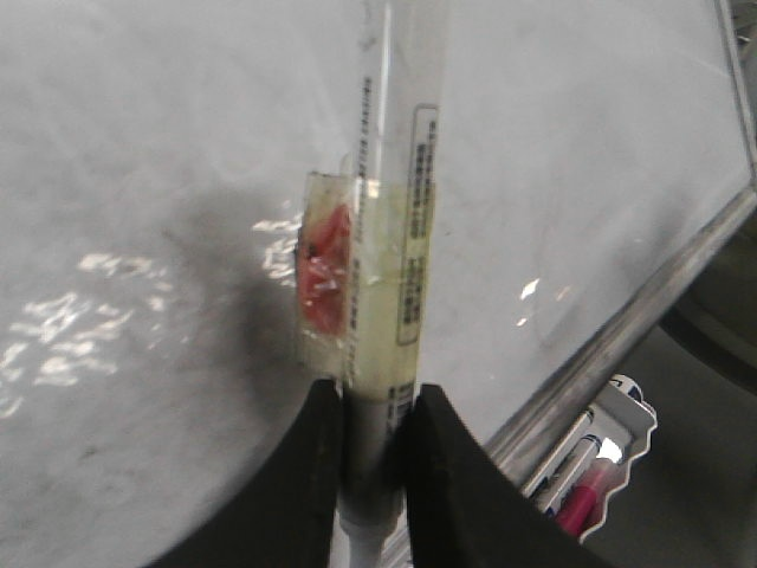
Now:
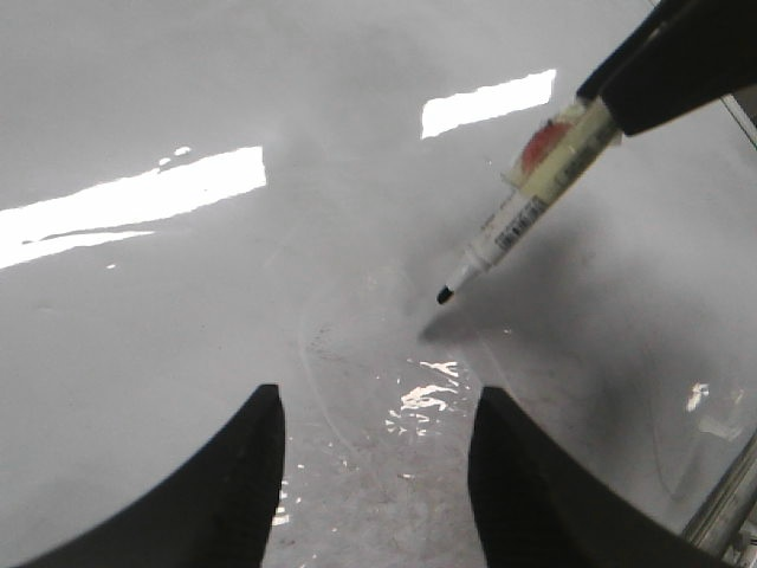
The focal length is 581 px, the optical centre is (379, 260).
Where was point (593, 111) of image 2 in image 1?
moved
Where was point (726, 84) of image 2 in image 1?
moved
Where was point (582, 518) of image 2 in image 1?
on the gripper
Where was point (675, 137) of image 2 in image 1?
out of view
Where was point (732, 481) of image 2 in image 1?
[606, 337]
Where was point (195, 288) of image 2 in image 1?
out of view
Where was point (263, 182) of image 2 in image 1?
out of view
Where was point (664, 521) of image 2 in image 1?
[527, 368]
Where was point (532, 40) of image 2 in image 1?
out of view
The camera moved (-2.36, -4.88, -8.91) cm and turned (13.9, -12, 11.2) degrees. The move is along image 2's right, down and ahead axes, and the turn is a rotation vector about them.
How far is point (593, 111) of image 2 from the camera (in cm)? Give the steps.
Match in image 1: it moved, so can't triangulate
Estimated depth: about 21.9 cm
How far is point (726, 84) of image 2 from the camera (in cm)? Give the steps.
Match in image 1: it moved, so can't triangulate
Estimated depth: about 19.7 cm
